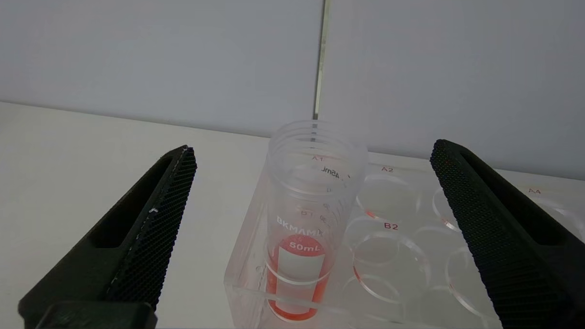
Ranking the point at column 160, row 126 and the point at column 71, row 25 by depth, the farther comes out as the point at column 160, row 126.
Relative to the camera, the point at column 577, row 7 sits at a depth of 7 inches.
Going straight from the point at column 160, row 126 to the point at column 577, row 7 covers 13 inches.
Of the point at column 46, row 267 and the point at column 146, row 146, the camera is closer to the point at column 46, row 267.
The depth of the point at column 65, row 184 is 10 inches.
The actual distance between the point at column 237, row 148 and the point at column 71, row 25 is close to 7 inches.
